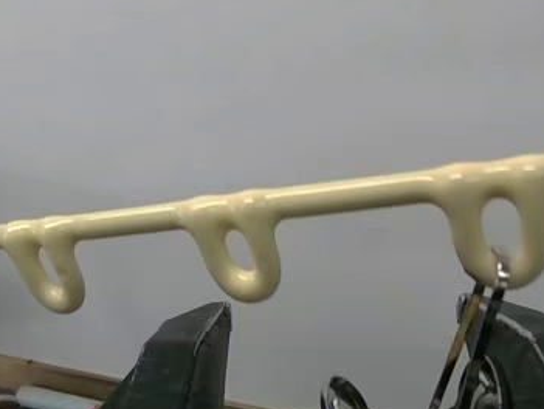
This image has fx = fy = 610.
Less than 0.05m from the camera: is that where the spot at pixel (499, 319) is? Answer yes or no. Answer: no
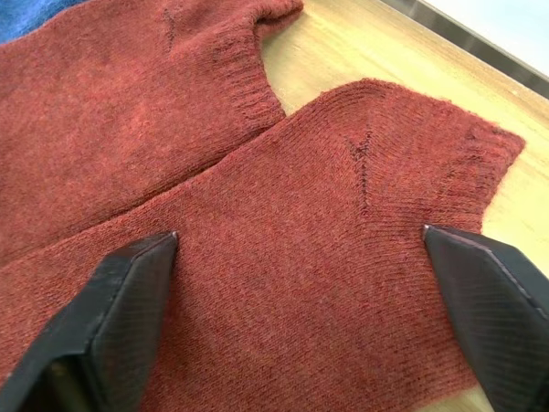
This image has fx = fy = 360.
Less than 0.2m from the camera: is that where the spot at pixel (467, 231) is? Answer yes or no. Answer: yes
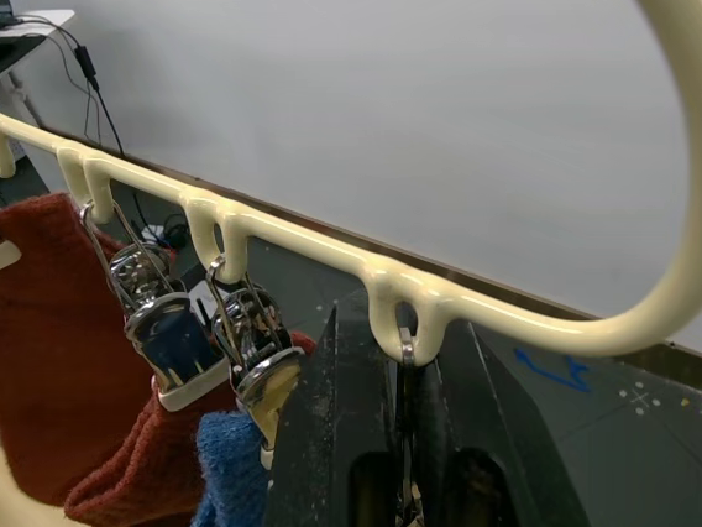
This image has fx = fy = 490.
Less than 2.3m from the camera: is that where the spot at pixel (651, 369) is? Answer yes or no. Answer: yes
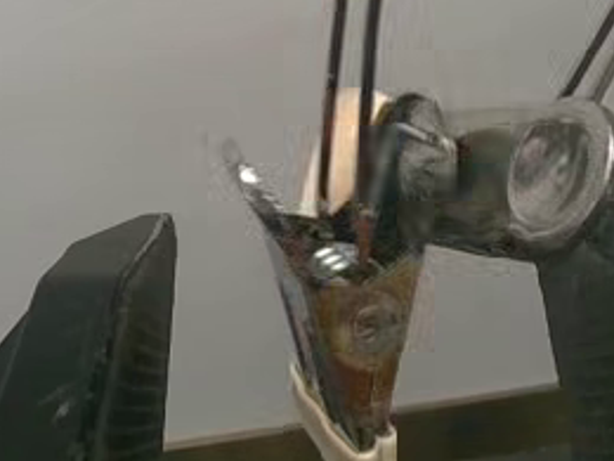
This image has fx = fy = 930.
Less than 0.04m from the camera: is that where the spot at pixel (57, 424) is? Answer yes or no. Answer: no
